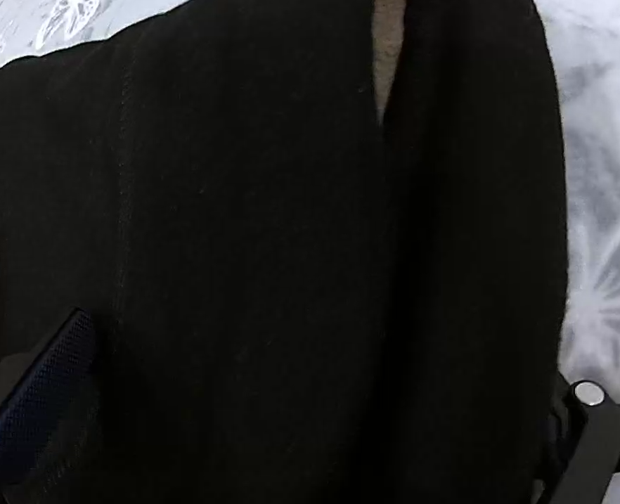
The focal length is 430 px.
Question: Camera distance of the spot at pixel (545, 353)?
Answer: 3.0 inches

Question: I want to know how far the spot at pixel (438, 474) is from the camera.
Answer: 3.0 inches

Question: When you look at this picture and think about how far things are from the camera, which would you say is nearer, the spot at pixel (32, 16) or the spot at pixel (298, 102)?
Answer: the spot at pixel (298, 102)

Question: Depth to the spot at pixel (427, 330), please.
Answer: 3.3 inches

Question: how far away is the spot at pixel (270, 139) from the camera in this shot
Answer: 3.4 inches

